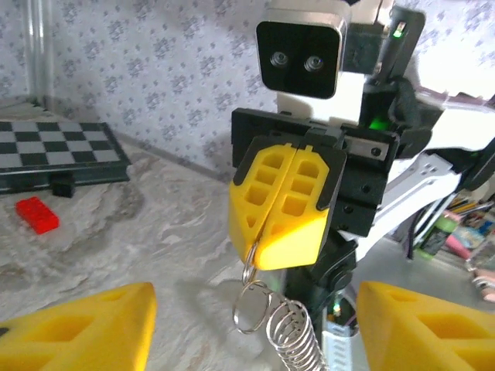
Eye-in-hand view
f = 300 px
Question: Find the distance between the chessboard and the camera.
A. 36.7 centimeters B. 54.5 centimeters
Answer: B.

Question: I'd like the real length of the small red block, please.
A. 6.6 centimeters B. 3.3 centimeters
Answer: A.

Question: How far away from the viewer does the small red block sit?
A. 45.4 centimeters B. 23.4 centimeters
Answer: A.

